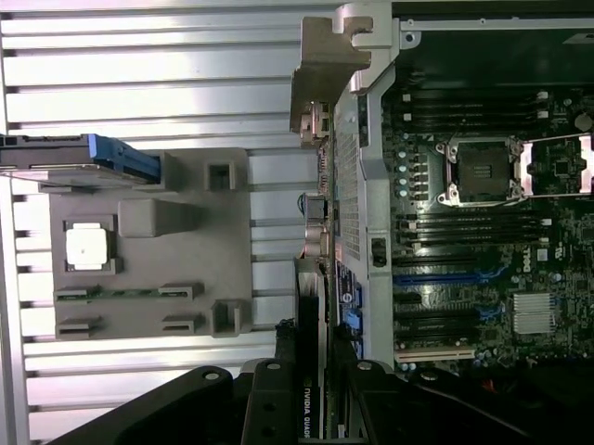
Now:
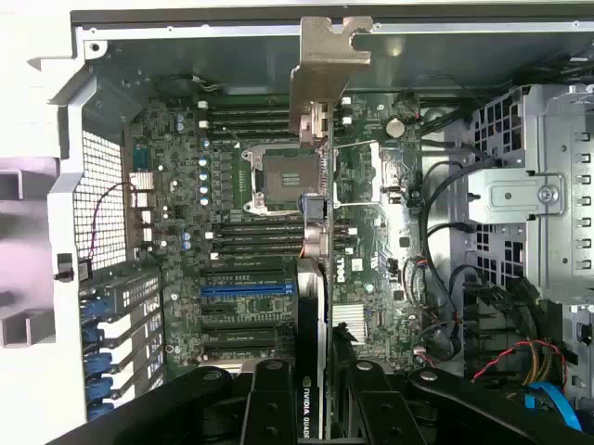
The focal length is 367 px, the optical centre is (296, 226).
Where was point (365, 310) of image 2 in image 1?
[551, 298]
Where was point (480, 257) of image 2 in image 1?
out of view
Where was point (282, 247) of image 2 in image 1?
[473, 237]
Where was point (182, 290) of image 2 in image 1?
hidden
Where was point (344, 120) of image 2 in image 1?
[541, 114]
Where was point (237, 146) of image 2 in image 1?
[430, 139]
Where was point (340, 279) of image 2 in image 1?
[526, 269]
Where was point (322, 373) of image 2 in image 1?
moved
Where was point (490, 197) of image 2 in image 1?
out of view
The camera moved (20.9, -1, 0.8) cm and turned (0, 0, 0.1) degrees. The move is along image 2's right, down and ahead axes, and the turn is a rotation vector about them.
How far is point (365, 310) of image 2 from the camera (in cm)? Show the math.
Match in image 1: (551, 298)
Lens distortion: small
Without the rotation = (551, 298) rotated by (0, 0, -0.1) degrees = (551, 298)
Disparity in x = 551 - 365 = 186 px
Pixels from centre = 551 - 296 = 255 px
Depth = (focal length × move right - pixels from centre × move ahead) / disparity = (367 × 20.9 - 255 × 0.8) / 186 = (7670.3 - 204) / 186 = 7466.3 / 186 = 40.1 cm
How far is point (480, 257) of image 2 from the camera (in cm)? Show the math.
Match in image 1: out of view, so can't triangulate
Depth ≈ 39.8 cm
